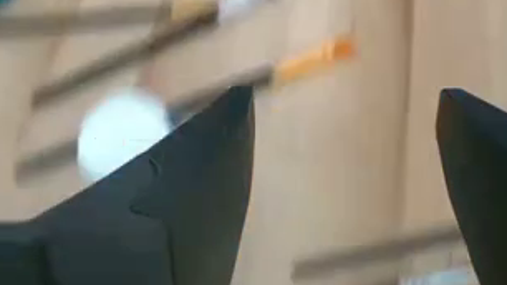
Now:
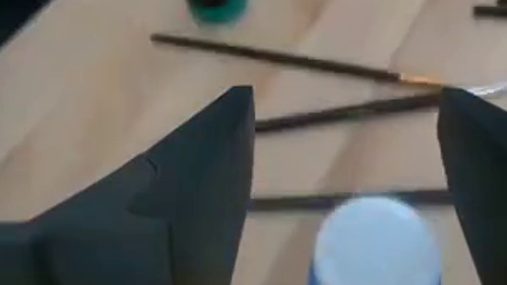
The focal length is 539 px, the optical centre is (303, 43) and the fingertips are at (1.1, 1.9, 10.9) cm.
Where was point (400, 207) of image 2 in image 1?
[141, 109]
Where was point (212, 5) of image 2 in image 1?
out of view
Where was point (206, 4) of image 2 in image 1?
out of view
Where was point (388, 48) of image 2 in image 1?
out of view
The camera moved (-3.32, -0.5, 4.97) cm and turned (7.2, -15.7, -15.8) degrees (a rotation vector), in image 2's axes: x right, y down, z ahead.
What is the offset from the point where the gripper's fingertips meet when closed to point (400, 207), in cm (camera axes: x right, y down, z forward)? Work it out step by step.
Match in image 1: (141, 109)
Lens distortion: small
With the camera's turn undone = (141, 109) rotated by (-7.2, 15.7, 15.8) degrees = (270, 148)
Parallax in x = 270 - 400 = -130 px
Pixels from centre = 270 - 303 = -33 px
Depth = (focal length * move right - pixels from centre * move ahead) / parallax = (539 * (-3.32) - (-33) * 4.97) / (-130) = (-1789.48 - (-164.01)) / (-130) = -1625.47 / (-130) = 12.5 cm
Right of the camera = (x - centre x) * depth / focal length = (400 - 303) * 12.5 / 539 = 2.2 cm
Down from the camera = (y - centre y) * depth / focal length = (207 - 43) * 12.5 / 539 = 3.8 cm
From the fingertips = (right, down, depth) - fingertips = (2.2, 3.8, 12.5) - (1.1, 1.9, 10.9) = (1.1, 1.9, 1.6) cm
Between the fingers? no
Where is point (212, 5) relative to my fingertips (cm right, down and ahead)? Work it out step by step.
Match in image 1: out of view, so can't triangulate
Depth by eye ~ 28.0 cm
Right of the camera = (x - centre x) * depth / focal length = (212 - 303) * 28.0 / 539 = -4.7 cm
Down from the camera = (y - centre y) * depth / focal length = (5 - 43) * 28.0 / 539 = -2.0 cm
From the fingertips = (right, down, depth) - fingertips = (-4.7, -2.0, 28.0) - (1.1, 1.9, 10.9) = (-5.8, -3.9, 17.1) cm
Between the fingers? no
